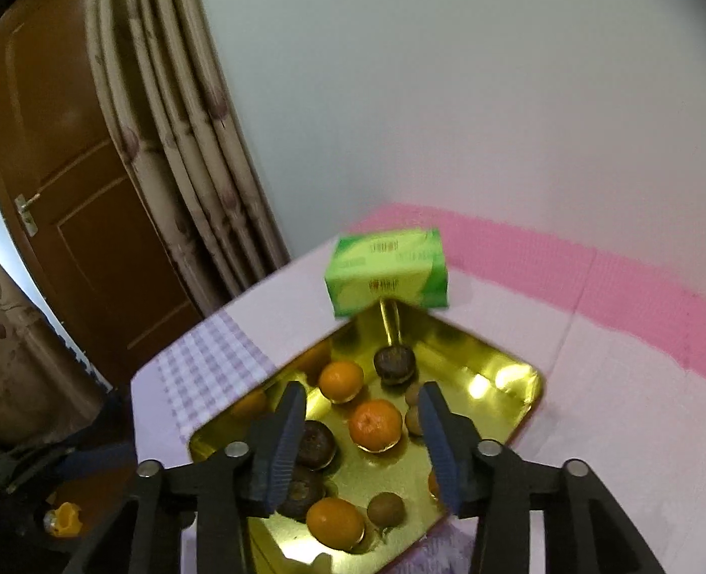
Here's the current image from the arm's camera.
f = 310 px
ok so the dark purple fruit seen at (394, 364) and the small brown fruit seen at (386, 509), which one is further away from the camera in this shot

the dark purple fruit

ok so the point at (194, 474) and the point at (168, 234), which one is further away from the camera in this shot

the point at (168, 234)

ok so the point at (566, 395) and the point at (554, 157), which one is further away from the camera in this shot

the point at (554, 157)

ok so the point at (375, 150) and the point at (258, 510), which one is further away from the camera in this shot

the point at (375, 150)

What's the range from the camera to the point at (142, 326)?

97.5 cm

How far is the dark purple fruit seen at (394, 364) away from the small brown fruit seen at (386, 509)?

12.3 cm

Measure the point at (554, 157) to the point at (194, 474), straight line.

46.9 cm

Estimate the true distance between the point at (258, 510) and the point at (142, 326).

120.2 cm

